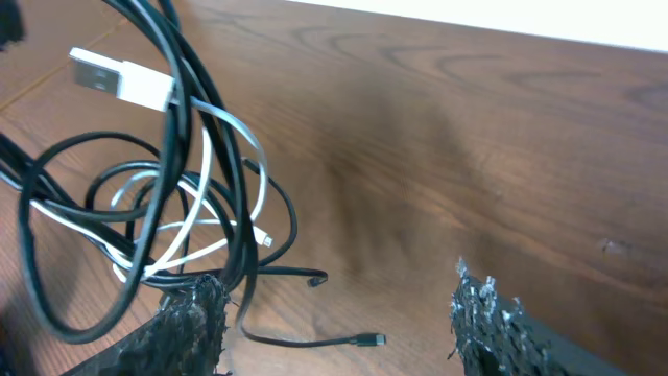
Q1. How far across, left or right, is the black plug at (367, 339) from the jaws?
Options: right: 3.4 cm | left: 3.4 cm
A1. right: 3.4 cm

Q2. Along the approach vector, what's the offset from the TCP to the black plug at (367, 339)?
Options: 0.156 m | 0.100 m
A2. 0.156 m

